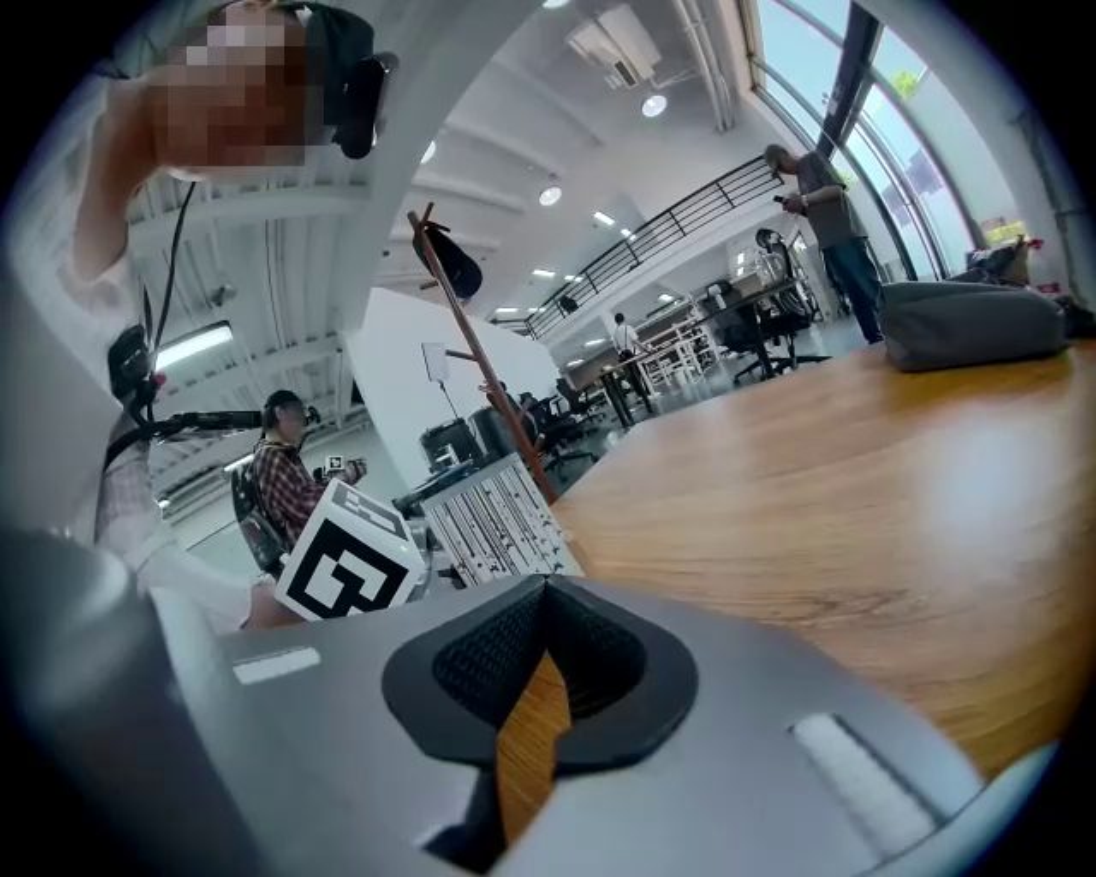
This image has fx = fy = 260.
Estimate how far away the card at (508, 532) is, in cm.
21.1
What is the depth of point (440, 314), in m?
3.533
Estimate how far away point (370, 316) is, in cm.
251.5
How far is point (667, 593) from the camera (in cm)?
17.3
